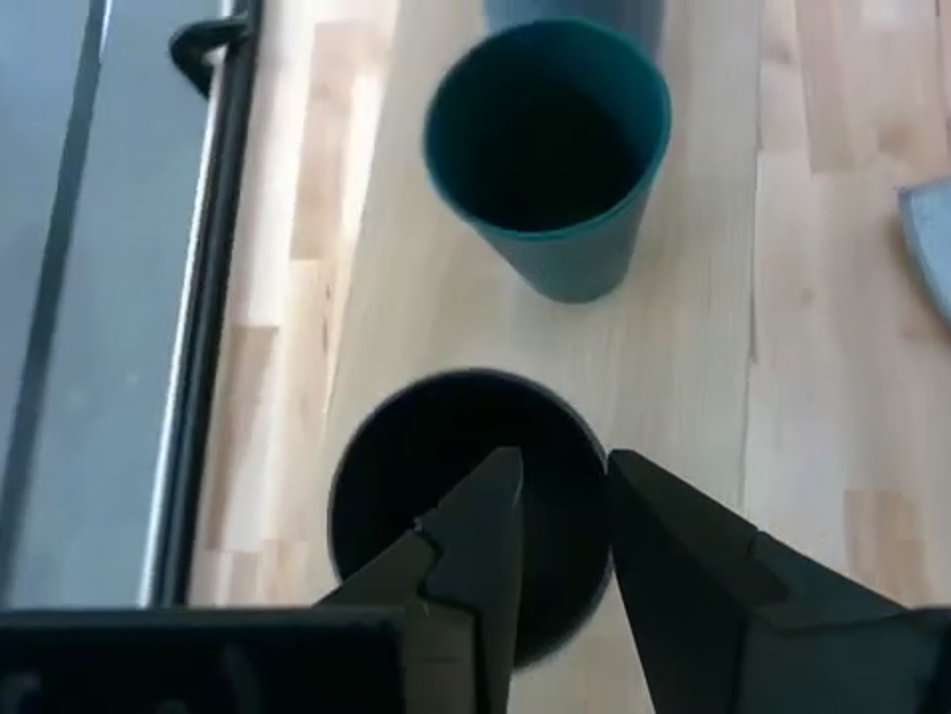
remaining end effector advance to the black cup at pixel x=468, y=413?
Looks like 0.078 m.
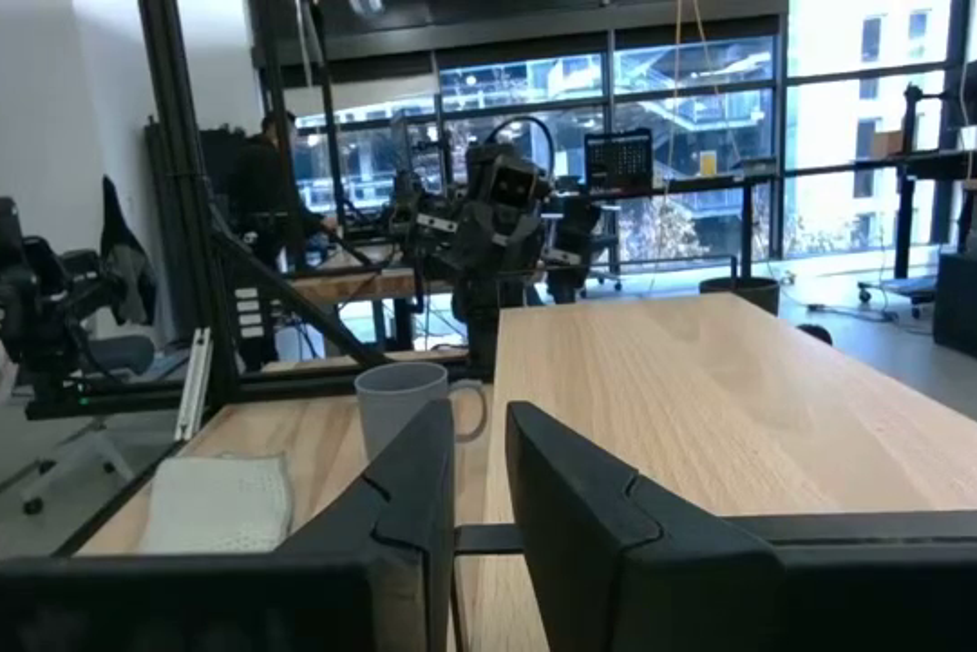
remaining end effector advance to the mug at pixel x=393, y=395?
Looks like 0.359 m.
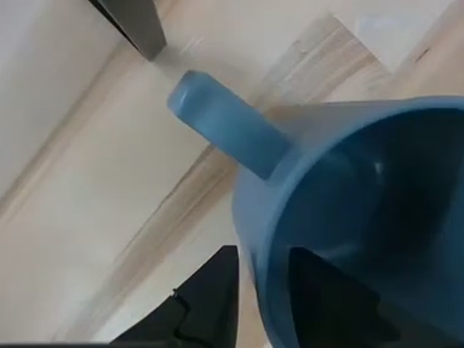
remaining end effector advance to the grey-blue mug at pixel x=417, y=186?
Looks like 0.046 m.
